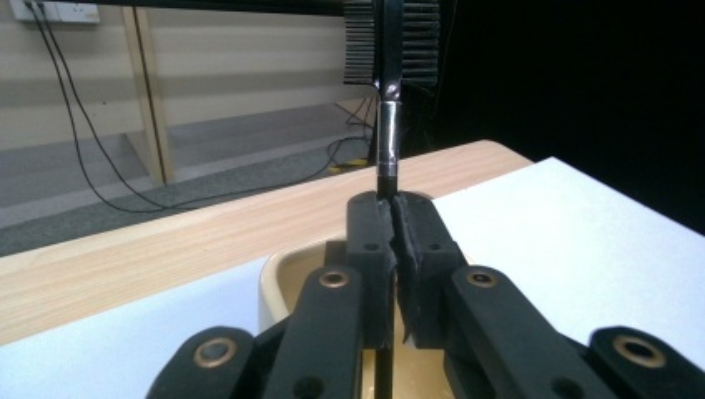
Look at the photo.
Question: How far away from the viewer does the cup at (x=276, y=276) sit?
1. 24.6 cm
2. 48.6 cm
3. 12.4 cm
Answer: 3

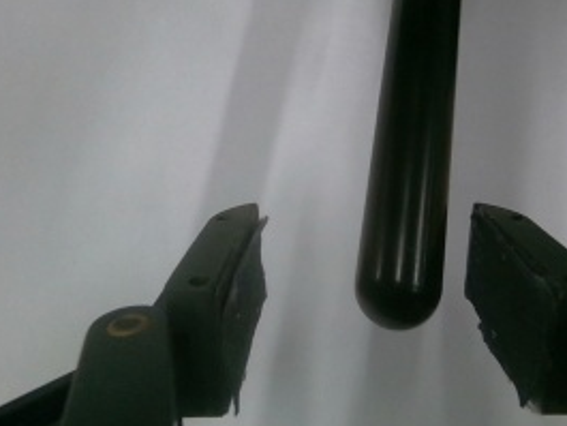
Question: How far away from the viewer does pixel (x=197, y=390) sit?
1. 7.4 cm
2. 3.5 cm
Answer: 1

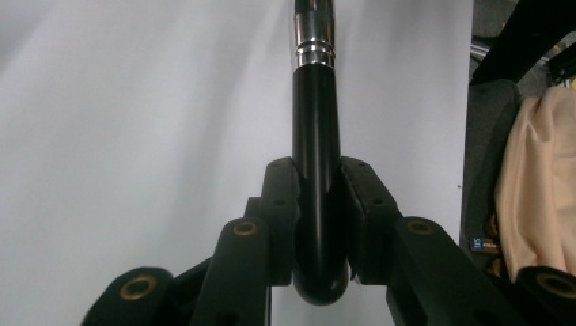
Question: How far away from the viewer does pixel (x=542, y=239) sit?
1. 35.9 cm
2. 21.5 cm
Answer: 2

